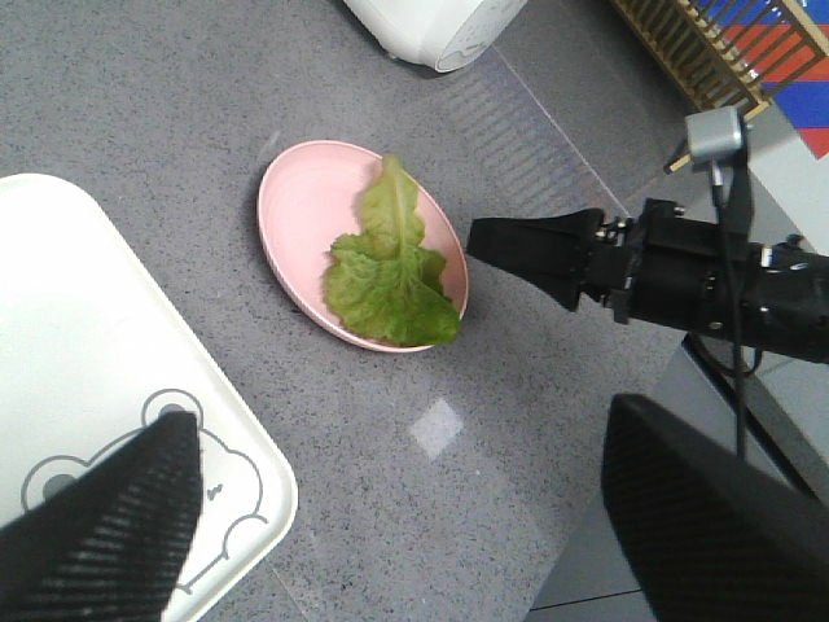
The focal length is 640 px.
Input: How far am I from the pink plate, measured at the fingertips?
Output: Roughly 436 mm
